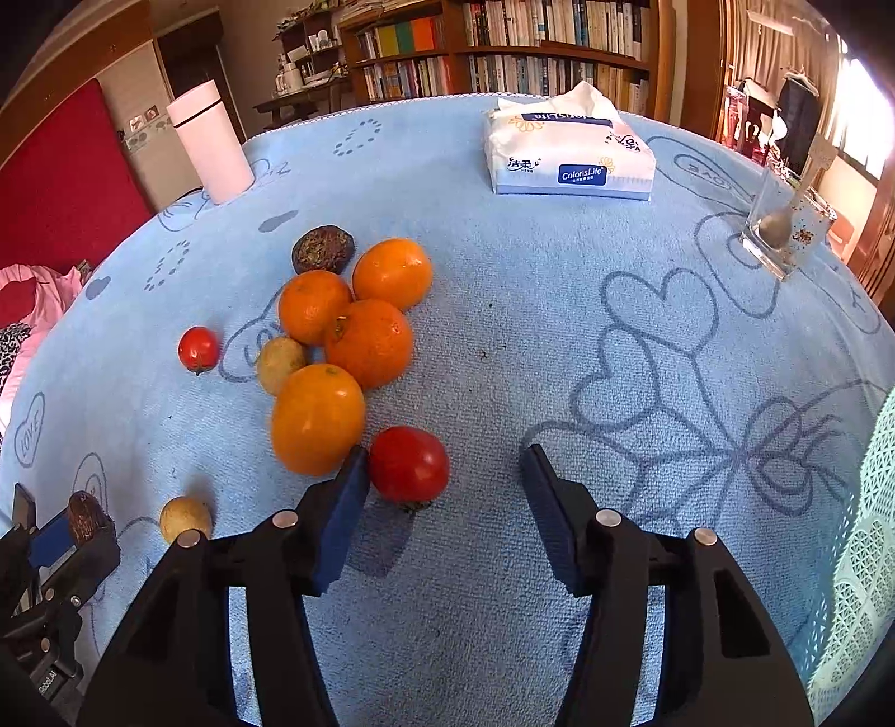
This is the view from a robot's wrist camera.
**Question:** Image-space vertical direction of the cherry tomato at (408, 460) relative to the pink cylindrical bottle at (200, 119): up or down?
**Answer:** down

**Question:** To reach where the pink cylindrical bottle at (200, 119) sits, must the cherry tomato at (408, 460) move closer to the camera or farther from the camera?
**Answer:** farther

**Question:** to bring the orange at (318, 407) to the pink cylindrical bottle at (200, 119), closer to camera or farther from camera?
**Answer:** farther

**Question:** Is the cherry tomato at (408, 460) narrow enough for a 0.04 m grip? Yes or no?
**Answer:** yes

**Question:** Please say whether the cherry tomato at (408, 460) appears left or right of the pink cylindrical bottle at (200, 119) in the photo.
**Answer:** right

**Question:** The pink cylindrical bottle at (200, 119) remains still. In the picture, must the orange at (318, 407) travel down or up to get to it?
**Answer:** up

